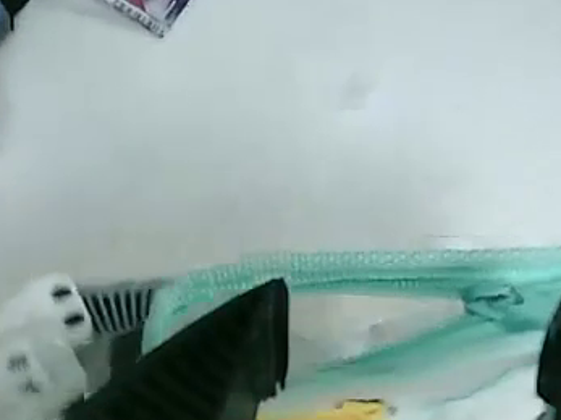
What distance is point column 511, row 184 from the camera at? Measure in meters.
Close to 0.406 m.
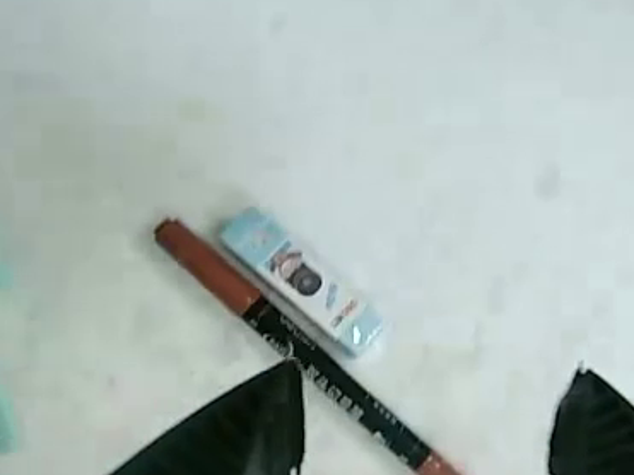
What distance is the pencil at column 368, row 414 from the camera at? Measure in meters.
Close to 0.254 m.
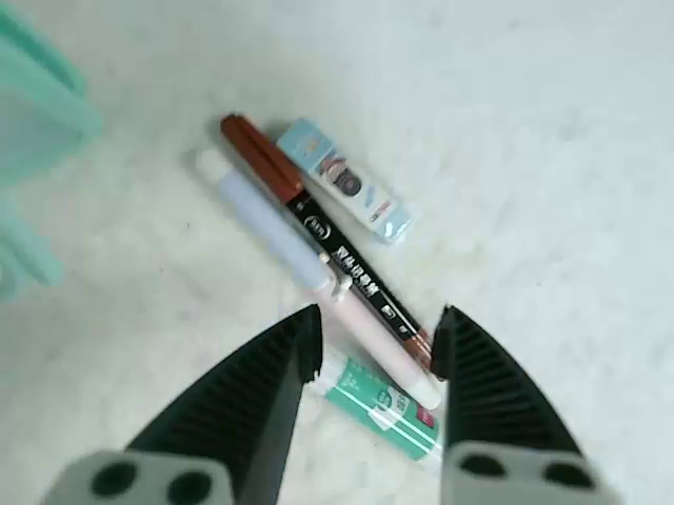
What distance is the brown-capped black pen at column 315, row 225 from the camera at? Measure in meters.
Close to 0.195 m.
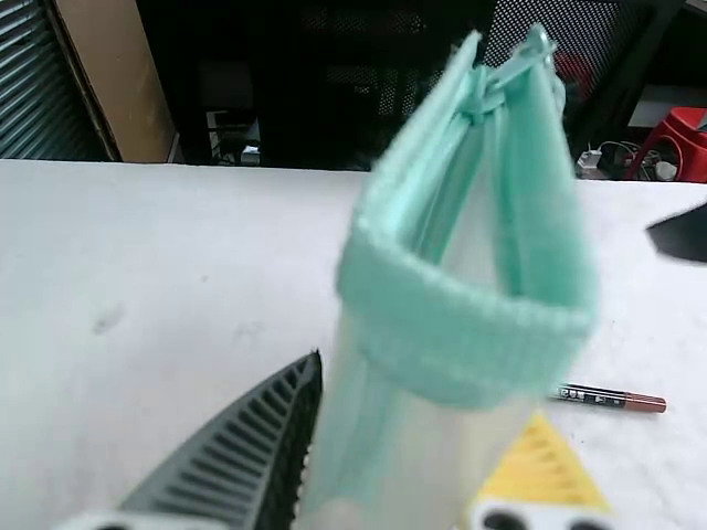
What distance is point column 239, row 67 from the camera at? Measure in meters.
Close to 1.420 m.
